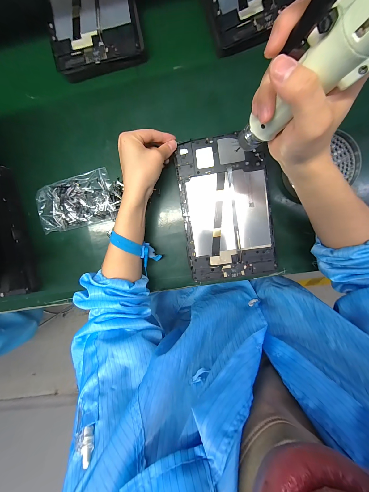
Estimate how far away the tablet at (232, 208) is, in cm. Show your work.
Endpoints: (216, 137), (236, 278)
Real size ~ 24.7 cm
Size in the image = sqrt((236 - 216)**2 + (278 - 137)**2) = 142 px
Focal length ~ 180 px
Distance from the camera = focal length * real size / size in the image = 180 * 24.7 / 142 = 31.3 cm
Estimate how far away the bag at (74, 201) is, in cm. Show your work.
Endpoints: (37, 209), (122, 191)
Real size ~ 16.8 cm
Size in the image = sqrt((122 - 37)**2 + (209 - 191)**2) = 87 px
Distance from the camera = focal length * real size / size in the image = 180 * 16.8 / 87 = 34.8 cm
